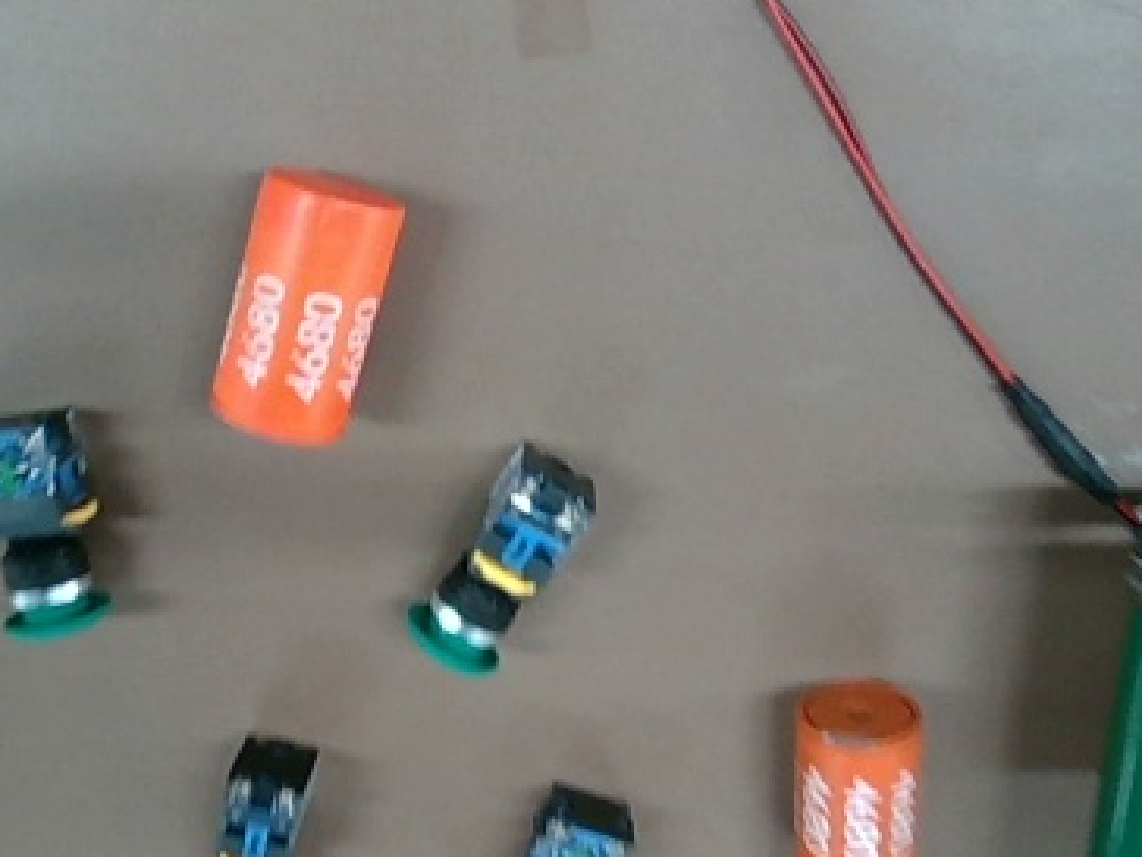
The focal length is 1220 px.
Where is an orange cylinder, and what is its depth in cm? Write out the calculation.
Pixel: (324, 233)
Edges: (238, 291), (372, 325)
Size in the image = sqrt((372 - 238)^2 + (325 - 291)^2) = 138 px
Physical size ≈ 4.3 cm
Depth = focal length * physical size / size in the image = 1220 * 4.3 / 138 = 38.0 cm
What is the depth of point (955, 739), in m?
0.47
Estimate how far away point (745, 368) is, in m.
0.43
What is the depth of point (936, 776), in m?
0.48
